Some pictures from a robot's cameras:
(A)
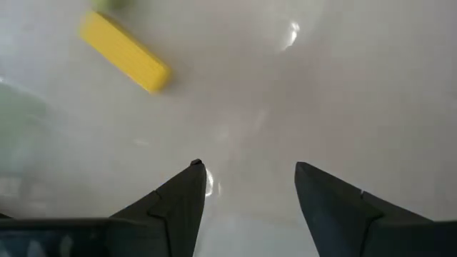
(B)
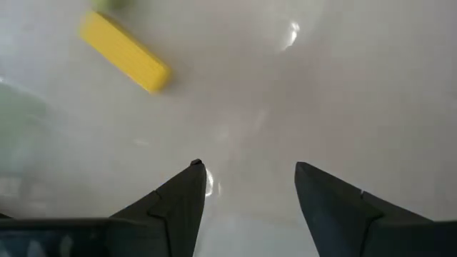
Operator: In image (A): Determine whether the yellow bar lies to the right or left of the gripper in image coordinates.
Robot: left
